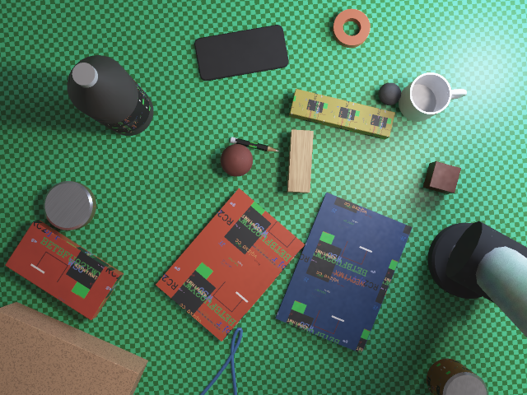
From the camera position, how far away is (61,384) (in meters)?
1.07

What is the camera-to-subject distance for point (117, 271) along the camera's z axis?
3.794 feet

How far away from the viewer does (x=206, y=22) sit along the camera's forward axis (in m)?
1.18

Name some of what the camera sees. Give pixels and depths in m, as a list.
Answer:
- block (441, 178): 1.137 m
- pencil (252, 145): 1.169 m

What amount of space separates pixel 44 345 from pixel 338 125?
0.61m

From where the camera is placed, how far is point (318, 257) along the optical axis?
1.16 meters

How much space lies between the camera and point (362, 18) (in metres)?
1.17

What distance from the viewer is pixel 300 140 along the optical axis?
1.14m

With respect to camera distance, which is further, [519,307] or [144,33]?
[144,33]

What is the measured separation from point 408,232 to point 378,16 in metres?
0.39

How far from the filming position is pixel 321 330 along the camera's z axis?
116.1 cm

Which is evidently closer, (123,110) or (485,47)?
(123,110)

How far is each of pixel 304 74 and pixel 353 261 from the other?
0.34m

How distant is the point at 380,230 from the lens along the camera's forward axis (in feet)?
3.83

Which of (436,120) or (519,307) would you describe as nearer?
(519,307)

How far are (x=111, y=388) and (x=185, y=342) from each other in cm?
15.6

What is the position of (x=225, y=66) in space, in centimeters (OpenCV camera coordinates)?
(-6.8, -23.3, 117.4)

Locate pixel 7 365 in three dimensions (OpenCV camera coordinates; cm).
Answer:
(-41.2, 27.1, 106.6)
